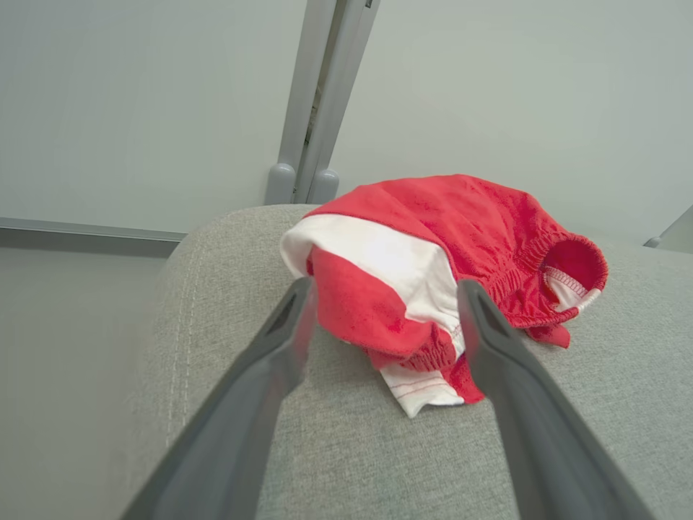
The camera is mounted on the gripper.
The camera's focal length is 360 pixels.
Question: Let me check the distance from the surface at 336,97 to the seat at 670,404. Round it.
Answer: 49 centimeters

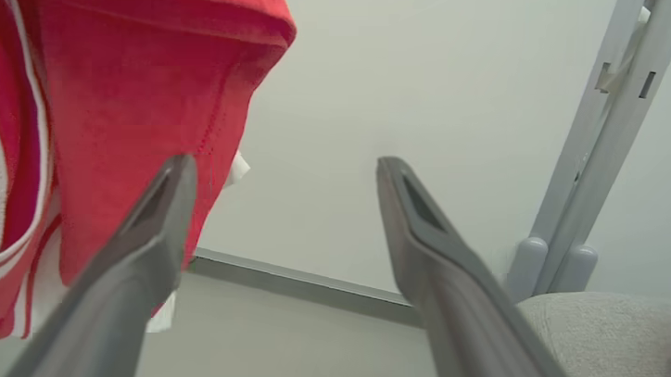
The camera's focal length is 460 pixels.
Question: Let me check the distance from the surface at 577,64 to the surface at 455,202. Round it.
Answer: 24 centimeters

